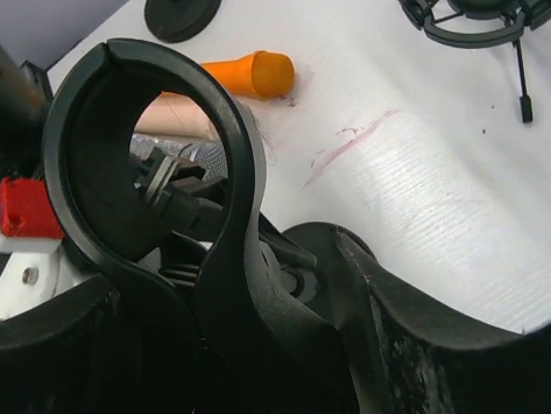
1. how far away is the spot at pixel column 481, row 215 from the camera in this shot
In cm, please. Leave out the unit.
37.8
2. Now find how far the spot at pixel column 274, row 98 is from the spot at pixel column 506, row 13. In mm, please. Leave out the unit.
276
